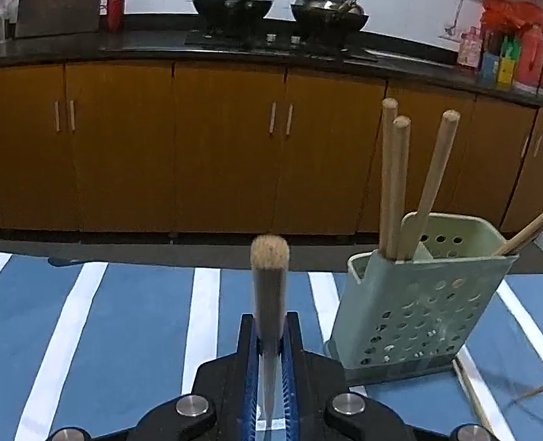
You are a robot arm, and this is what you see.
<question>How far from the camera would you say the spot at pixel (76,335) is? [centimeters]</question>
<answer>roughly 33.8 centimeters</answer>
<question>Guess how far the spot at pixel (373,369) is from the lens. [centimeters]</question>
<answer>roughly 33.0 centimeters</answer>
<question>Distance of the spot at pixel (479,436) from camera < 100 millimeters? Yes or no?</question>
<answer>yes</answer>
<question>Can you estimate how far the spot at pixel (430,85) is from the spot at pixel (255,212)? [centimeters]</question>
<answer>roughly 83.8 centimeters</answer>
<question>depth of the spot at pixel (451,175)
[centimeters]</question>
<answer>roughly 160.8 centimeters</answer>
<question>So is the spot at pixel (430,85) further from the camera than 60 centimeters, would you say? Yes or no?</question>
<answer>yes</answer>
